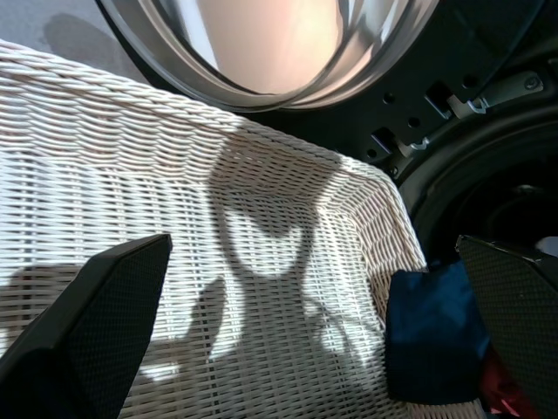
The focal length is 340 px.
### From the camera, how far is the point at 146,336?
3.5 inches

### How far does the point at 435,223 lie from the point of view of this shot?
14.3 inches

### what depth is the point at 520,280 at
3.2 inches

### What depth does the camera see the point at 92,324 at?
2.6 inches

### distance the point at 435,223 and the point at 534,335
12.0 inches

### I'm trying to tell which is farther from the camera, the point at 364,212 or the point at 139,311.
The point at 364,212

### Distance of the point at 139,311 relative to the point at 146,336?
0.3 inches

